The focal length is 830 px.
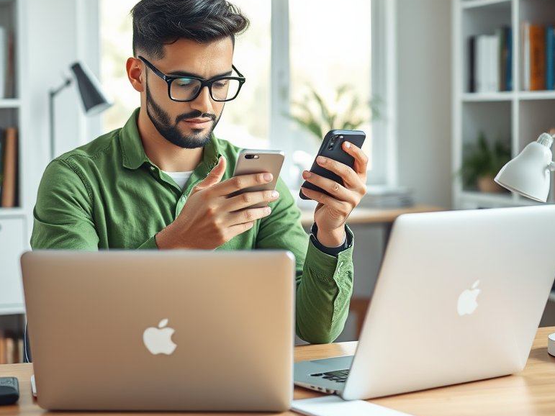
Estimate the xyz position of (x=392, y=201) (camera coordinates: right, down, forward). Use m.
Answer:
(0.52, -0.03, 3.78)

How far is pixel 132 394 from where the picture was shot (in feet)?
3.98

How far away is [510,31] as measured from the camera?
369 centimetres

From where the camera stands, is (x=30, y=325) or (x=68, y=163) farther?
(x=68, y=163)

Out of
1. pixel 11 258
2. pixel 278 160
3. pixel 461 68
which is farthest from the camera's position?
pixel 461 68

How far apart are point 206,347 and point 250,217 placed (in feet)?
1.44

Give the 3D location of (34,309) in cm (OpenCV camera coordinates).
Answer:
(-34, 14, 117)

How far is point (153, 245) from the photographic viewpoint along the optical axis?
1.68 metres

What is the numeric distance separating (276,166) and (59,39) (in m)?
2.41

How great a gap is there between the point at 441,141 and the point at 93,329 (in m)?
3.24

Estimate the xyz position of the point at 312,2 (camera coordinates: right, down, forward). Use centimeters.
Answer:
(17, -99, 400)

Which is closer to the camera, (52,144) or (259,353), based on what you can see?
(259,353)

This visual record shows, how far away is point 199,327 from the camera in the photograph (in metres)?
1.17

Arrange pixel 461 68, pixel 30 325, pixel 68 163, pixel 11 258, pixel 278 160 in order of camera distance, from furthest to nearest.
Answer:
pixel 461 68, pixel 11 258, pixel 68 163, pixel 278 160, pixel 30 325

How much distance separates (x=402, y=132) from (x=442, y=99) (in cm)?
27

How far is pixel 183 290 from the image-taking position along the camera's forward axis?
3.77 ft

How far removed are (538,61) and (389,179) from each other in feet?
3.22

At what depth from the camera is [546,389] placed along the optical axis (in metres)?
1.38

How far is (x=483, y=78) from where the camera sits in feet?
12.5

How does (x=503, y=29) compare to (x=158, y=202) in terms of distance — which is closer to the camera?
(x=158, y=202)

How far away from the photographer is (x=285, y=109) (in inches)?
158

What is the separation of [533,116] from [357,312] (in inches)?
46.3

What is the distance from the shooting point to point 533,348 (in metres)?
1.66
